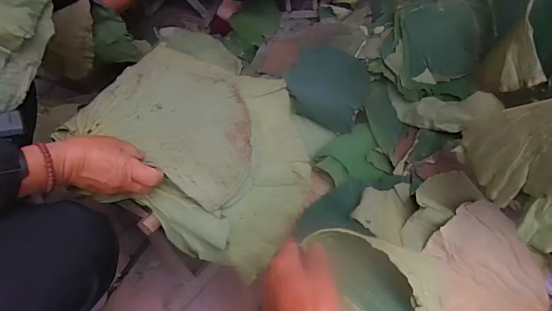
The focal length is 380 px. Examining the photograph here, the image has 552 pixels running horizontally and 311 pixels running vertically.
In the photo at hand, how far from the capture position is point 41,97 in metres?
1.197

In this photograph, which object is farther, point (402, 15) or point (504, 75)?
point (402, 15)

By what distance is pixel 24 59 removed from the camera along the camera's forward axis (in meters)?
0.663

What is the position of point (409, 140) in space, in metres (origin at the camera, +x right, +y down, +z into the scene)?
(0.347, -0.038, 0.997)

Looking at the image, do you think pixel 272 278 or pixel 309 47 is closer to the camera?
pixel 272 278

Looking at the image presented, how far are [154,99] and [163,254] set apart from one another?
34.6 cm

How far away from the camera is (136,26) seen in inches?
62.05

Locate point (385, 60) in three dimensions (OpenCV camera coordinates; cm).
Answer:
(31.5, -27.4, 110.7)

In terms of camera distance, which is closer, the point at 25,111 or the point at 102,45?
the point at 25,111

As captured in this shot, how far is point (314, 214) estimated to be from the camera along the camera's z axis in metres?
0.836

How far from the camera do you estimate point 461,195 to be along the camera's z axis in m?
0.881

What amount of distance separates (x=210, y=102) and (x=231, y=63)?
1.846ft

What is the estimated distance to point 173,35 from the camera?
4.160ft

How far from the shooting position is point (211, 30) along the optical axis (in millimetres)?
1393

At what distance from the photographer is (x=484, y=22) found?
124.4 cm

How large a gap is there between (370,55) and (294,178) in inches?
25.15

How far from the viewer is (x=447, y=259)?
2.557ft

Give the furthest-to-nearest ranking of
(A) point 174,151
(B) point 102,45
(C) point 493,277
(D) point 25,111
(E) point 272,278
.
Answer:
(B) point 102,45 → (C) point 493,277 → (D) point 25,111 → (A) point 174,151 → (E) point 272,278

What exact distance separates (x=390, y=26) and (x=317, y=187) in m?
0.607

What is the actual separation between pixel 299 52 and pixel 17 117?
35.02 inches

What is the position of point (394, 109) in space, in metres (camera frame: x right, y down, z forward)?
(0.336, -0.130, 1.088)

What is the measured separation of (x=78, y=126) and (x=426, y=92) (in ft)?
2.870

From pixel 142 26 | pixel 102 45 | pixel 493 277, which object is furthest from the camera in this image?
pixel 142 26
